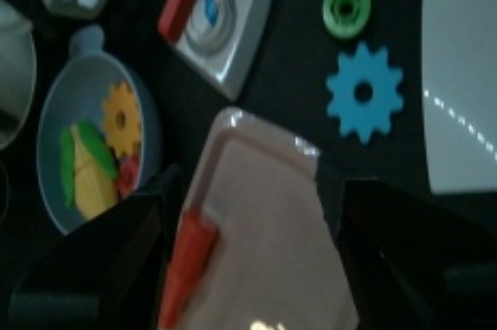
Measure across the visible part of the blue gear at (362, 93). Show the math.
Actual span ≈ 4.2 cm
Edge pixels: (333, 93), (397, 93)
Span in the image = 397 − 333 = 64 px
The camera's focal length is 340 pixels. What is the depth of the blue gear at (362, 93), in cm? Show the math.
Distance = focal length × actual span ÷ span in the image = 340 × 4.2 ÷ 64 = 22.3 cm
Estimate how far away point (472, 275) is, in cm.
7.1
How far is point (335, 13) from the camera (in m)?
0.239
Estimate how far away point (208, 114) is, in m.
0.284
